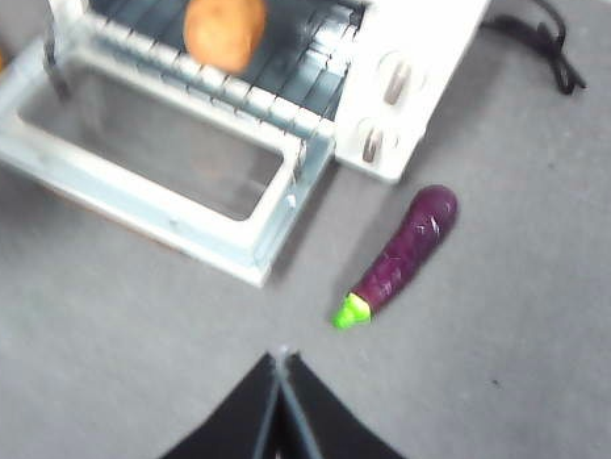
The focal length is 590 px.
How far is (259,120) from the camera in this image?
561mm

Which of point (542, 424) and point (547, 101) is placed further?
point (547, 101)

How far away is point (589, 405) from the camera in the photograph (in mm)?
509

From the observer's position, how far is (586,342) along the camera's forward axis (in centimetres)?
53.7

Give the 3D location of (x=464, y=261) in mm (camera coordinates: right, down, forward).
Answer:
(148, 30, 559)

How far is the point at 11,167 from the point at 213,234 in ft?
0.665

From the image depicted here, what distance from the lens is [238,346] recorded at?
0.488m

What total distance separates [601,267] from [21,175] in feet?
1.791

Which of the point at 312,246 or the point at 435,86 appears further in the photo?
the point at 312,246

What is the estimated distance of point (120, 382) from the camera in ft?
1.506

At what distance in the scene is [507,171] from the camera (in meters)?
0.617

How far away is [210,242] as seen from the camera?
0.490 metres

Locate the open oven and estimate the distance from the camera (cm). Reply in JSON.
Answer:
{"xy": [418, 30], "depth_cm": 41.3}

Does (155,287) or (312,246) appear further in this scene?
(312,246)

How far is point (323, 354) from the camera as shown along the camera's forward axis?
496mm

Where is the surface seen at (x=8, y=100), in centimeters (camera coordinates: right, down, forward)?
(-26.5, -11.5, 52.7)

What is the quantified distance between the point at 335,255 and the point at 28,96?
0.326 metres

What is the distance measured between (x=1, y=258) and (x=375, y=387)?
0.330 m

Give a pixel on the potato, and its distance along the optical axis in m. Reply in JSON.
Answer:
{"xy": [225, 20], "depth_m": 0.471}
